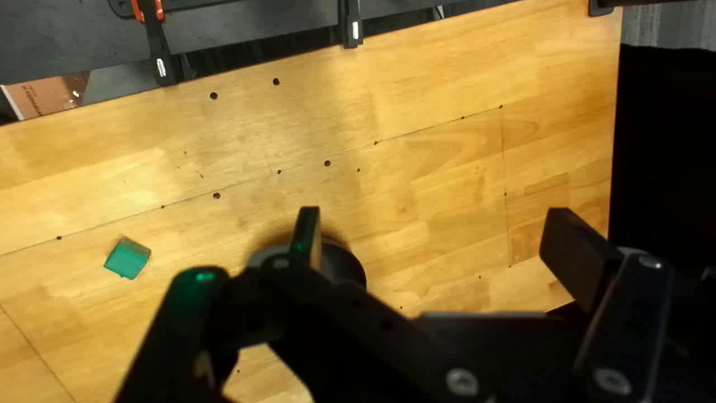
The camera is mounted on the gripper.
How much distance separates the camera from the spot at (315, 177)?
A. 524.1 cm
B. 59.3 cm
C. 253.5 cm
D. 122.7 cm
B.

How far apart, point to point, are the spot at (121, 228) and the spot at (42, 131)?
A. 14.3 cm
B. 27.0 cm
A.

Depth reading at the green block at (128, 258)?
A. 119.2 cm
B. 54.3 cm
B.

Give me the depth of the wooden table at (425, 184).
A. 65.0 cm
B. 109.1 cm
A.

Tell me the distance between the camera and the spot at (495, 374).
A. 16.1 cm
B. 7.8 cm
B.

